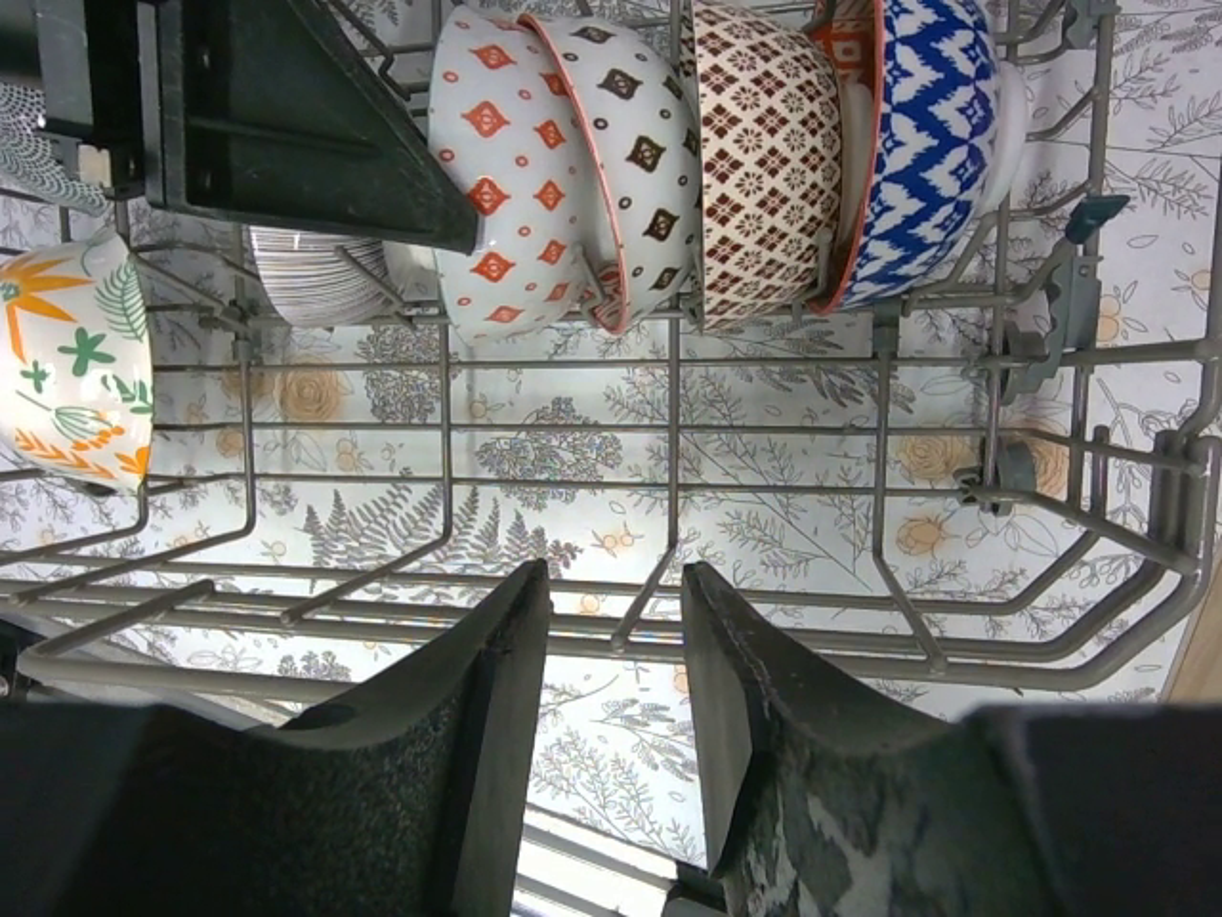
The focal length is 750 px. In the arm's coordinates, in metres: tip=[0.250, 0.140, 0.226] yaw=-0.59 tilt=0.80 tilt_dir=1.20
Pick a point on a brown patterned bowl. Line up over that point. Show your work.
Brown patterned bowl: at (766, 86)
Spot straight below the gripper: (716, 463)
Error right in the image ~ 0.025 m
Error up in the image ~ 0.125 m
Image right, in the arm's axes = (cos(yaw), sin(yaw)) = (cos(-0.59), sin(-0.59)) = (0.831, -0.556)
Image up, in the arm's axes = (-sin(yaw), cos(yaw)) = (0.556, 0.831)
Move = error right * image right + error up * image up = 0.025 * (0.831, -0.556) + 0.125 * (0.556, 0.831) = (0.090, 0.090) m
New position = tip + move = (0.250, 0.140) + (0.090, 0.090) = (0.340, 0.230) m
Length of the move = sqrt(0.090**2 + 0.090**2) = 0.127 m
Lined up already (within 0.02 m)? 0.127 >= 0.02, so no
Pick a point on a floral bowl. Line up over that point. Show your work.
Floral bowl: at (79, 362)
Spot straight below the gripper: (716, 463)
Error right in the image ~ -0.246 m
Error up in the image ~ 0.046 m
Image right, in the arm's axes = (cos(yaw), sin(yaw)) = (cos(-0.59), sin(-0.59)) = (0.831, -0.556)
Image up, in the arm's axes = (-sin(yaw), cos(yaw)) = (0.556, 0.831)
Move = error right * image right + error up * image up = -0.246 * (0.831, -0.556) + 0.046 * (0.556, 0.831) = (-0.179, 0.175) m
New position = tip + move = (0.250, 0.140) + (-0.179, 0.175) = (0.071, 0.315) m
Length of the move = sqrt((-0.179)**2 + 0.175**2) = 0.250 m
Lined up already (within 0.02 m)? 0.250 >= 0.02, so no
